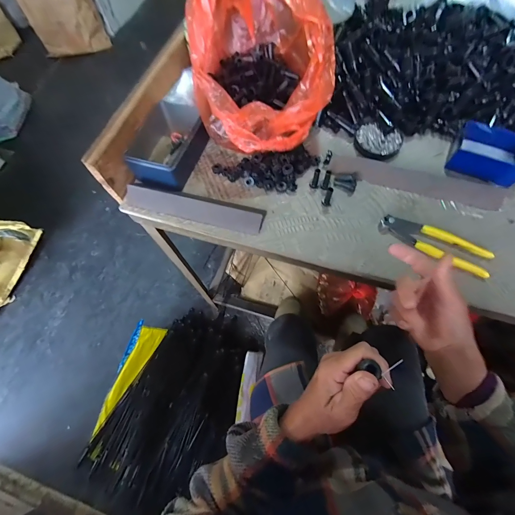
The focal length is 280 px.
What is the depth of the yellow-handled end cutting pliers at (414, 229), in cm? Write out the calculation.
Edges: (377, 225), (489, 273)
Physical size parallel to the image plane ≈ 18.5 cm
Size in pixels = √((489 − 377)² + (273 − 225)²) = 122 px
Distance = focal length × physical size / size in pixels = 280 × 18.5 / 122 = 42.5 cm
